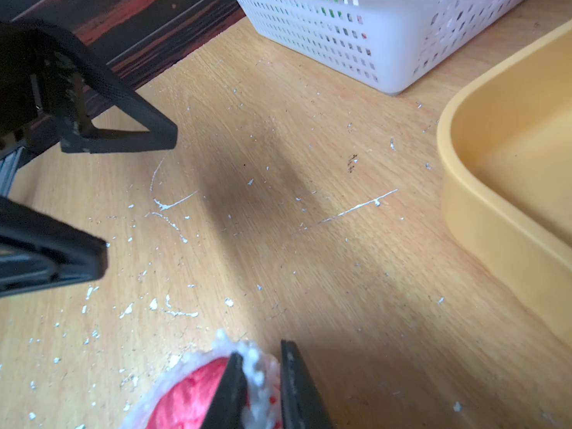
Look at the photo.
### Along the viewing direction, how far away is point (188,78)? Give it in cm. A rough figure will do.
41

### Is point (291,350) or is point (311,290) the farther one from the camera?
point (311,290)

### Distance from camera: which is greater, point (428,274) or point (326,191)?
point (326,191)

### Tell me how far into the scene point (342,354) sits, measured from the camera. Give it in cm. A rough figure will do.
16

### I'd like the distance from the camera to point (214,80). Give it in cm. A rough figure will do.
38

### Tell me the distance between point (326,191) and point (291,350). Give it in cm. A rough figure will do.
14

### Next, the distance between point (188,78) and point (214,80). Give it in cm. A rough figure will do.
7

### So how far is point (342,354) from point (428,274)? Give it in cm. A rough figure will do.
7

